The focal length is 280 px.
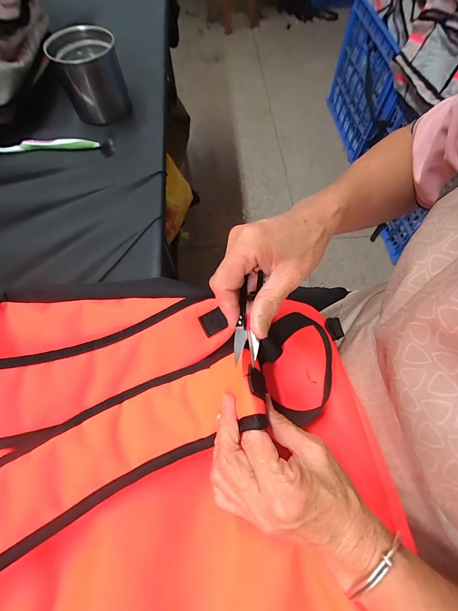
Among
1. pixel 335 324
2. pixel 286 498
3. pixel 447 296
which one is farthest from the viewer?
pixel 335 324

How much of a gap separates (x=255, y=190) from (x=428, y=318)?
56.22 inches

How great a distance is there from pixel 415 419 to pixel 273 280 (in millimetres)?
131

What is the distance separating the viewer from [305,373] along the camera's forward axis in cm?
28.7

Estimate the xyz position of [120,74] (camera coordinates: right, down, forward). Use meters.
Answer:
(-0.178, -0.380, 0.453)

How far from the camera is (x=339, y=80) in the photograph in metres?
1.619

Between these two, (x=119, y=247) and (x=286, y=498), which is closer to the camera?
(x=286, y=498)

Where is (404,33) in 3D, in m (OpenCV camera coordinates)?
(0.768, -1.190, 1.211)

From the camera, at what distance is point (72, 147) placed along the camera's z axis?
452 mm

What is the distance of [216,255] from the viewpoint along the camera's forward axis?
4.341 feet

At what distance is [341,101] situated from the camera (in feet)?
5.290

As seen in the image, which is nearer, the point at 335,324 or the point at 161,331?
the point at 161,331

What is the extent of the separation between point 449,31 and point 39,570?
150.1 centimetres

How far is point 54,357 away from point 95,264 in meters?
0.146

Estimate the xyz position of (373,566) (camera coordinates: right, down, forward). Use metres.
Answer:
(0.096, 0.173, 0.183)

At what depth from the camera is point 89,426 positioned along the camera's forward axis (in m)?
0.254

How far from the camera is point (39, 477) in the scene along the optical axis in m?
0.228

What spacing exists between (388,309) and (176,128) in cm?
99.2

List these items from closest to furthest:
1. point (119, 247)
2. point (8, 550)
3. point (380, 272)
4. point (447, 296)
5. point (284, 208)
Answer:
point (447, 296)
point (8, 550)
point (119, 247)
point (380, 272)
point (284, 208)

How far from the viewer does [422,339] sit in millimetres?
158

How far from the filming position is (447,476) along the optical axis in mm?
152

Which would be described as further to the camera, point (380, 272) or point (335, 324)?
point (380, 272)

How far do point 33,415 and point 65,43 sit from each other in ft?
1.884
